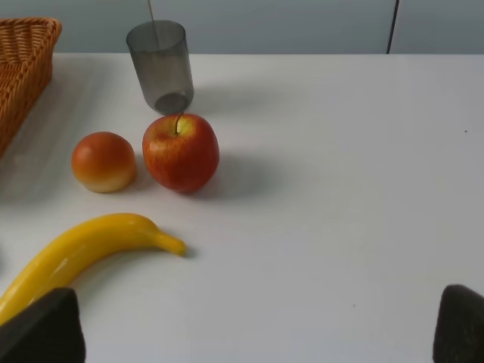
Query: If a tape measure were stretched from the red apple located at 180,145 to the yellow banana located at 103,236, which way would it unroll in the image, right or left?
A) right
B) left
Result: B) left
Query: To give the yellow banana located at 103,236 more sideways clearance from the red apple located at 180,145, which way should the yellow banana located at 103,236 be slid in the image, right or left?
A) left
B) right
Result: A) left
